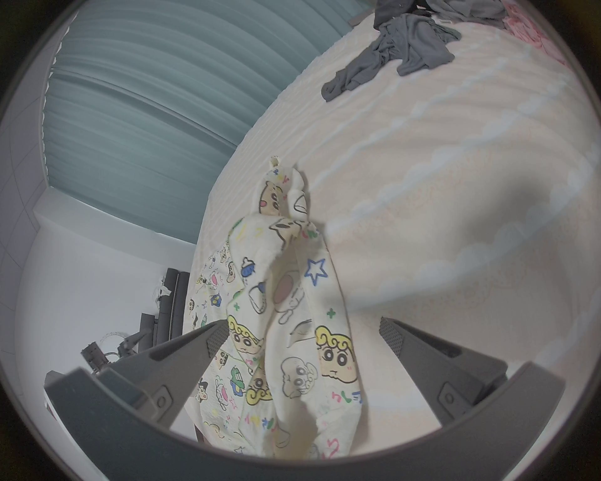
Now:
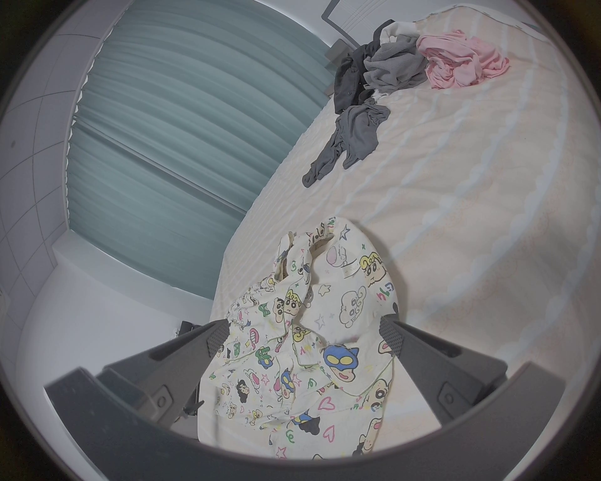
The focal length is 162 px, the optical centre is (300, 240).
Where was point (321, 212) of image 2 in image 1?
[359, 126]
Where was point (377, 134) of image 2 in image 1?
[448, 49]
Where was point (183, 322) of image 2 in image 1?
[169, 269]
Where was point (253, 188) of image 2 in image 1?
[247, 119]
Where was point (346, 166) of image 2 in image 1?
[402, 72]
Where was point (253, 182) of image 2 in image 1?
[248, 112]
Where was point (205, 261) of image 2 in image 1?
[190, 204]
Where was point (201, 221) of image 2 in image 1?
[186, 157]
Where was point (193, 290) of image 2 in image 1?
[178, 234]
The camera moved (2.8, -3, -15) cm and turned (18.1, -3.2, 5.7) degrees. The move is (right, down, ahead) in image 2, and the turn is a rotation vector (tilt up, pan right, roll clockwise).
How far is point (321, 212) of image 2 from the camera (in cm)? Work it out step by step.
Same point in image 1: (359, 126)
Lens distortion: too large to triangulate
Depth by eye: about 36.2 cm
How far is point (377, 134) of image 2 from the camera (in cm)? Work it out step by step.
Same point in image 1: (448, 49)
Lens distortion: too large to triangulate
Depth by eye: about 31.3 cm
